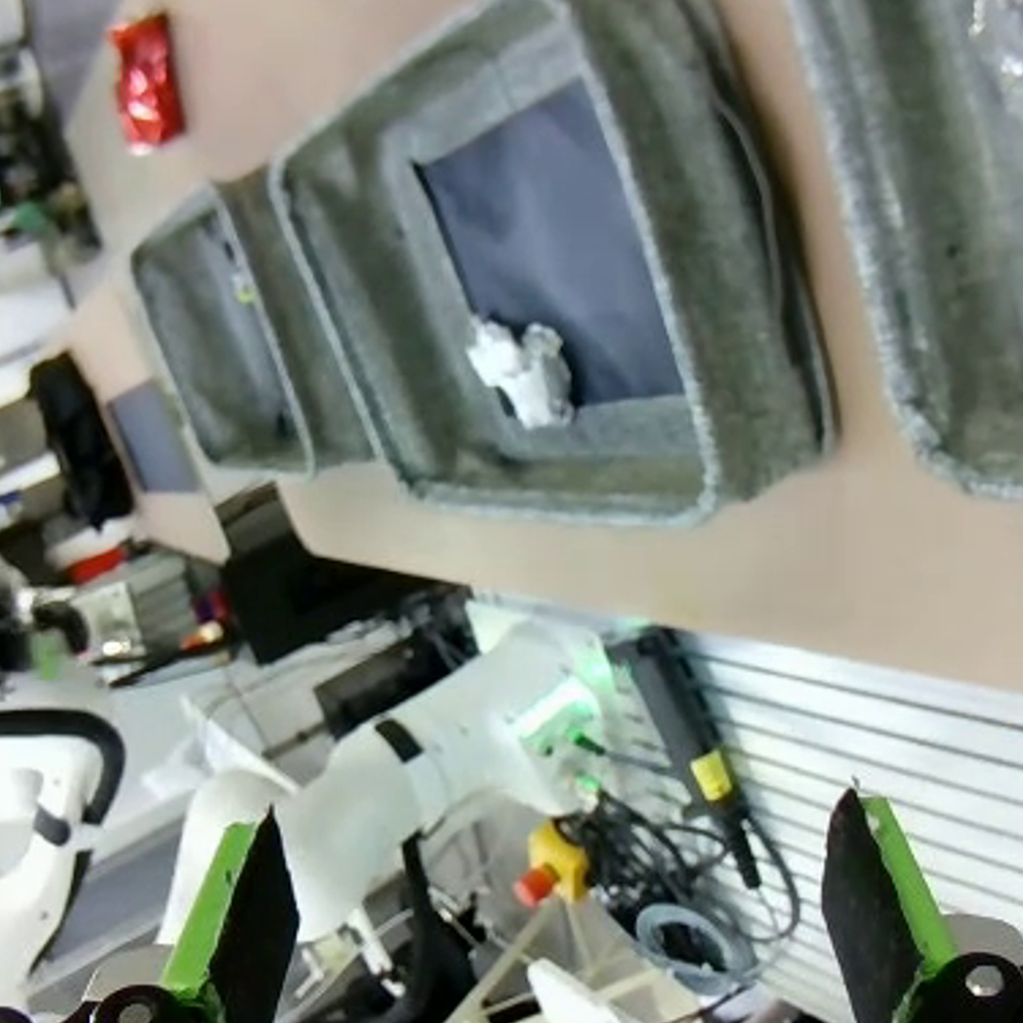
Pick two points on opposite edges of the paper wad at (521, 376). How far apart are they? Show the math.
True span ≈ 5.0 cm
Opposite edges: (521, 336), (521, 423)
Apparent span = 423 − 336 = 87 px
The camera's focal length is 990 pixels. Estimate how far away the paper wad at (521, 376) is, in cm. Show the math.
Depth = focal length × true span / apparent span = 990 × 5.0 / 87 = 56.9 cm
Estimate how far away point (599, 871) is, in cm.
106.1
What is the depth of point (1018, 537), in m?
0.339
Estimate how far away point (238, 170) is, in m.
0.755
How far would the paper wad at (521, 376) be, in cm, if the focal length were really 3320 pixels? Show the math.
Depth = focal length × true span / apparent span = 3320 × 5.0 / 87 = 190.8 cm
